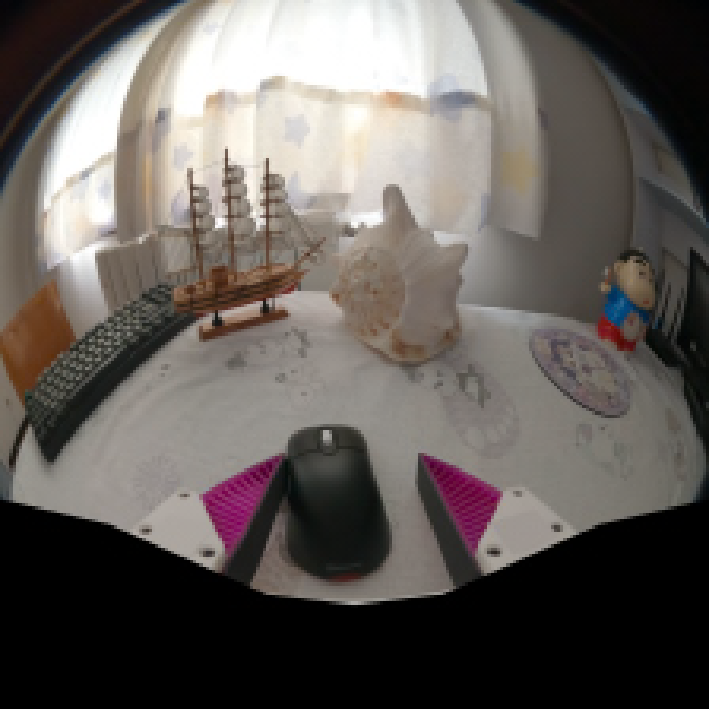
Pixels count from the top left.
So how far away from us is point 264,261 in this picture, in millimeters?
approximately 340 mm
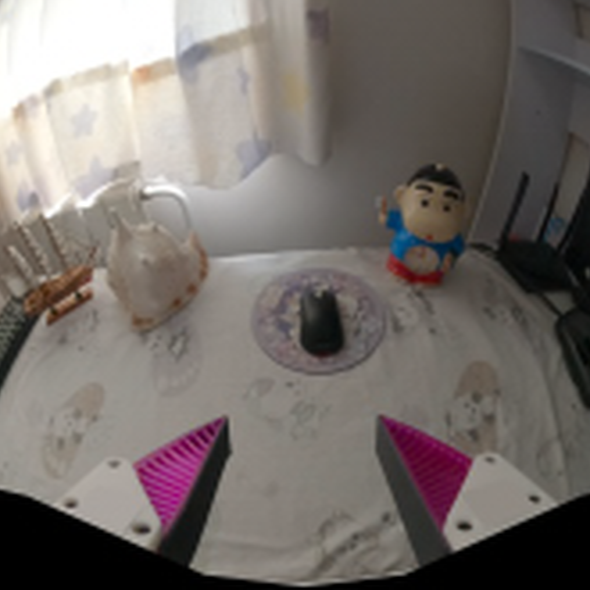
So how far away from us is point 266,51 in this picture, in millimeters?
approximately 512 mm
